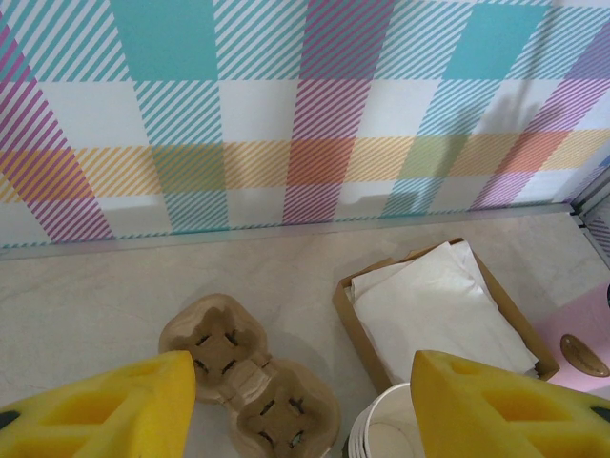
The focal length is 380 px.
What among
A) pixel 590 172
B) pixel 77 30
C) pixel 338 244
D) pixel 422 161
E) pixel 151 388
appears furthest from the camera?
pixel 590 172

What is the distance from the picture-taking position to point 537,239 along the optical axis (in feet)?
2.149

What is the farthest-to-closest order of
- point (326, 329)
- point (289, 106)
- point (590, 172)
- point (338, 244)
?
point (590, 172), point (338, 244), point (326, 329), point (289, 106)

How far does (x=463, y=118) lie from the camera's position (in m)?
0.508

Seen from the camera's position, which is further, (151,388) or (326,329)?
(326,329)

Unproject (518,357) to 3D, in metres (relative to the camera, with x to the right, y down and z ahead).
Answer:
(0.289, 0.168, 0.490)

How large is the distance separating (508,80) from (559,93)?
0.097m

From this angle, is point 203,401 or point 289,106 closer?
point 203,401

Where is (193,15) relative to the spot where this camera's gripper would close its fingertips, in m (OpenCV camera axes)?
(-0.098, -0.232, 0.248)

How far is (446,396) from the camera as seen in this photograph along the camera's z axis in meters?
0.073

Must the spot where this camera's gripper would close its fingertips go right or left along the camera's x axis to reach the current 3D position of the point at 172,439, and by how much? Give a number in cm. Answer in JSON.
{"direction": "left", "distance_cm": 2.8}

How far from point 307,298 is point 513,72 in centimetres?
39.7

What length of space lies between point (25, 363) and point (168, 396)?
0.500 meters

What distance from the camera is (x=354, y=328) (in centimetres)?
48.9

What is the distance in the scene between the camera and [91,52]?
1.153ft

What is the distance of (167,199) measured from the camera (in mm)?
531

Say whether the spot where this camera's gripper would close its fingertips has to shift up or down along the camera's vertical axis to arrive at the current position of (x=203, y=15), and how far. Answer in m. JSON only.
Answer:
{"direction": "up", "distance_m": 0.233}

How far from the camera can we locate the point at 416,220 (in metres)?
0.667

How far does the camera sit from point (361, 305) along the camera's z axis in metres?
0.491

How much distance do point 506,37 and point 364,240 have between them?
0.330 meters

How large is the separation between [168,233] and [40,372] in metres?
0.245

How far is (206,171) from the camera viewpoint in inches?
19.76

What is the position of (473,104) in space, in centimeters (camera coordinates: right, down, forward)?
(22.9, -16.6, 49.0)

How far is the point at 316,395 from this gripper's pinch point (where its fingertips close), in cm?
34.3

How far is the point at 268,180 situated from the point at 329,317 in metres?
0.212

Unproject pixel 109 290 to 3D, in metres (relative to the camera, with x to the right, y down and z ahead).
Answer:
(-0.263, 0.083, 0.514)

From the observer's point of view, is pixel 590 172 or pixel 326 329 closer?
pixel 326 329
